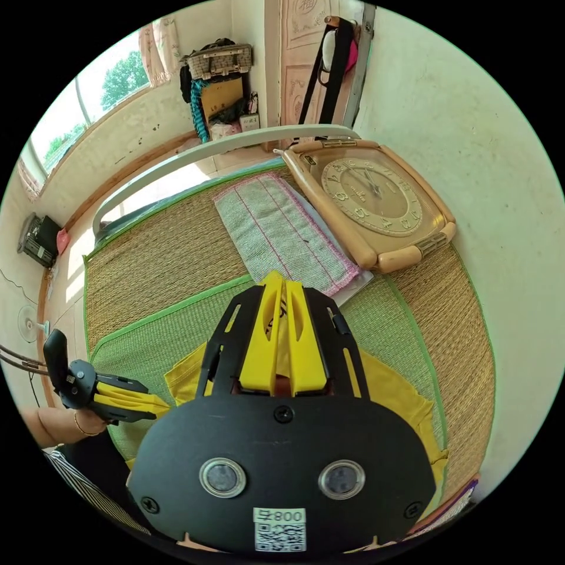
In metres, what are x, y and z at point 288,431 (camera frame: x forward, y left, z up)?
(0.040, -0.001, -0.045)

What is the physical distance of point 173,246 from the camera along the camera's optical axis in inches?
11.78

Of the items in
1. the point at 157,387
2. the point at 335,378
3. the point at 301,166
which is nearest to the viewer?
the point at 335,378

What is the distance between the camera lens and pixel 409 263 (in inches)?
9.08

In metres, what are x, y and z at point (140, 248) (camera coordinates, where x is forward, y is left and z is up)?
(0.298, 0.342, 0.092)

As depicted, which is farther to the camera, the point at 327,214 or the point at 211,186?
the point at 211,186

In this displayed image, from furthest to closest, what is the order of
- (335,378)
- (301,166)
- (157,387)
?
(301,166) → (157,387) → (335,378)

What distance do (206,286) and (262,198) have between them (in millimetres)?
218

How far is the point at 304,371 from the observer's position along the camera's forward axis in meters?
0.063

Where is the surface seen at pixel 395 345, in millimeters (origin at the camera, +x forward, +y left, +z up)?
(245, -199, -104)

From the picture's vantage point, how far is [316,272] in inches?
10.73

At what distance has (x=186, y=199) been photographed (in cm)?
34.1

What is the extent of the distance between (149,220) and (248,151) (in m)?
1.764

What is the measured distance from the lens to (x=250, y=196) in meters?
0.329

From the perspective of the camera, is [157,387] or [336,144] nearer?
[157,387]

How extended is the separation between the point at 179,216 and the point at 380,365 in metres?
0.515

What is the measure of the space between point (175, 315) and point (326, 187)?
39.4cm

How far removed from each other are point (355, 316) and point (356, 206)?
0.221 m

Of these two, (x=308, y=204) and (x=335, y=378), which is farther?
(x=308, y=204)

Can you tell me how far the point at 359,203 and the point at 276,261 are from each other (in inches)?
8.70

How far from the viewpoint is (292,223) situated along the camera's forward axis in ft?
1.004

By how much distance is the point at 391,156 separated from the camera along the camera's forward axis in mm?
347

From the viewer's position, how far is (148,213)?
326 mm
